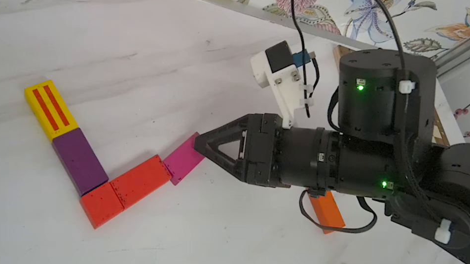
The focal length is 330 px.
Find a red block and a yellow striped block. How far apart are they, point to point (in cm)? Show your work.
Red block: at (146, 177), depth ≈ 35.1 cm
Yellow striped block: at (44, 98), depth ≈ 33.7 cm
Gap in the image plane ≈ 12.7 cm
Depth gap = 35.1 − 33.7 = 1.4 cm
Total distance = √(gap in the image plane² + depth gap²) = √(12.7² + 1.4²) = 12.8 cm
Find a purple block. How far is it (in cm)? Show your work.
Location: (71, 146)
Edges: (65, 134), (95, 188)
Apparent size = √((95 − 65)² + (188 − 134)²) = 62 px
Physical size ≈ 5.9 cm
Distance = focal length × physical size / apparent size = 330 × 5.9 / 62 = 31.4 cm
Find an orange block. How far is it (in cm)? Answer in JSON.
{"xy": [324, 205], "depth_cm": 43.6}
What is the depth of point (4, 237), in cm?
28.5
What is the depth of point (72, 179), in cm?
32.1
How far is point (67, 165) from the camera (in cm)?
32.0
